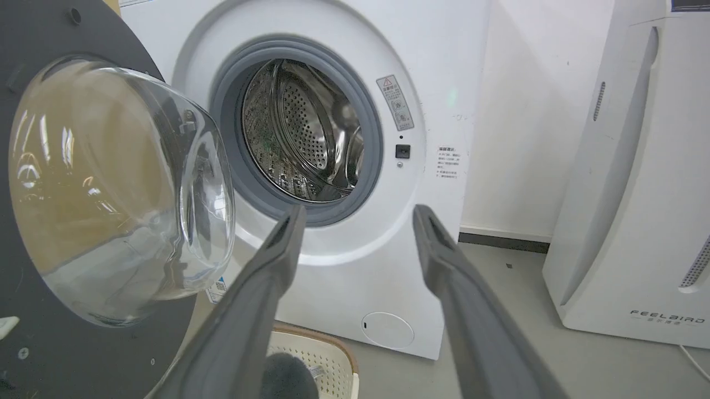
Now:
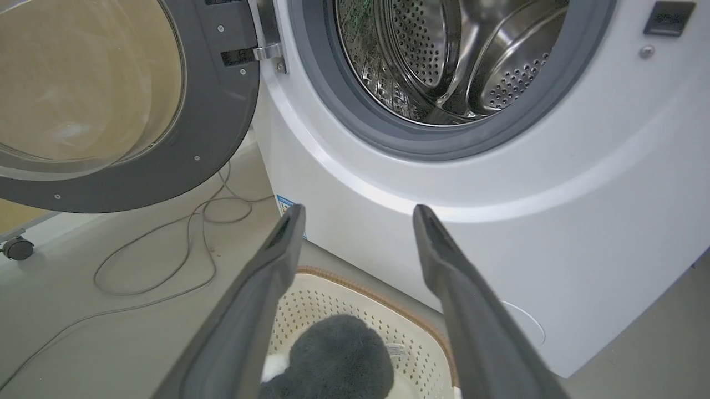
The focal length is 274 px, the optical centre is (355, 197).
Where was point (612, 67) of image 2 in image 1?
[389, 170]
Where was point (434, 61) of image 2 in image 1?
[320, 152]
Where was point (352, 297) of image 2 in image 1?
[278, 338]
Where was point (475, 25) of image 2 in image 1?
[342, 130]
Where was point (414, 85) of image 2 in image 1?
[309, 169]
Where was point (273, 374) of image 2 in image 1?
out of view
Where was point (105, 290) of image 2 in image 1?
out of view
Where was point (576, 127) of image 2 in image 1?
[385, 199]
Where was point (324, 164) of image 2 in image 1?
[244, 239]
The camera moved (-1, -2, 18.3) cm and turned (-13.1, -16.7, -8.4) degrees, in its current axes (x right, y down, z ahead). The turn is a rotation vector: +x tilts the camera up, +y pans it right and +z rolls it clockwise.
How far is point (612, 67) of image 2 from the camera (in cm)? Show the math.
Same point in image 1: (389, 170)
Lens distortion: too large to triangulate
Estimated depth ≈ 20.6 cm
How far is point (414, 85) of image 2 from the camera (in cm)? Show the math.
Same point in image 1: (309, 169)
Lens distortion: small
Without the rotation = (309, 169) rotated by (13.1, 16.7, 8.4) degrees = (399, 102)
Parallax in y = 102 - 85 = 17 px
Pixels from centre = 102 - 197 = -95 px
Depth = (focal length × move down - pixels from centre × move ahead) / parallax = (274 × (-2) - (-95) × 18.3) / 17 = (-548 - (-1738.5)) / 17 = 1190.5 / 17 = 70.0 cm
